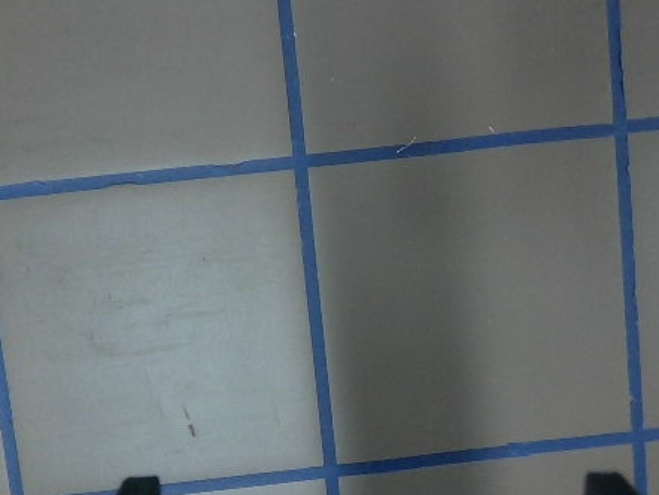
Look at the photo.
The depth of the spot at column 149, row 9 is 19.5 inches.
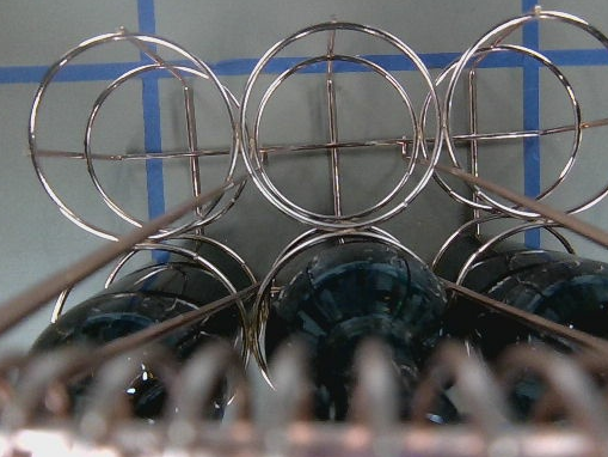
The depth of the spot at column 369, row 182 is 13.6 inches.
